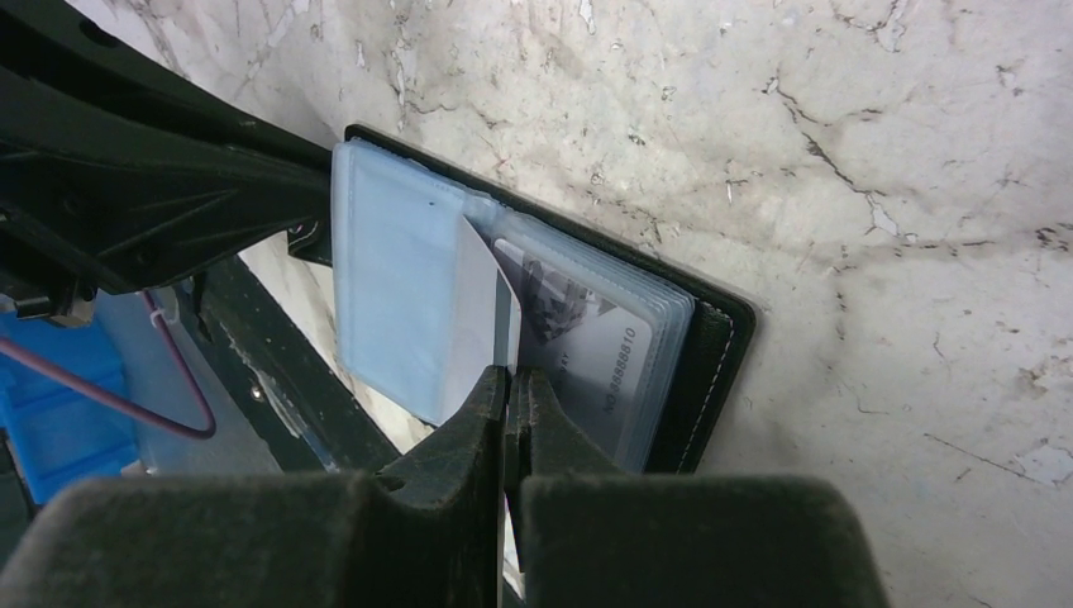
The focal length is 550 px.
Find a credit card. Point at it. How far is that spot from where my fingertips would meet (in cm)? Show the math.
Where the fingertips would meet: at (515, 375), depth: about 14.9 cm
Credit card: at (586, 338), depth: about 13.8 cm
Forward = object depth - fingertip depth = 13.8 - 14.9 = -1.1 cm
Right of the fingertips: about 1.8 cm
Down from the fingertips: about -1.1 cm
Distance = sqrt(forward^2 + right^2 + down^2) = sqrt((-1.1)^2 + 1.8^2 + (-1.1)^2) = 2.4 cm
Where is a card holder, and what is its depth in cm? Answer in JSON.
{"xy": [720, 332], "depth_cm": 12.3}
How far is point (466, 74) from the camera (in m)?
0.156
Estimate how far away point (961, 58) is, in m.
0.085
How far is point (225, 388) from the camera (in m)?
0.391
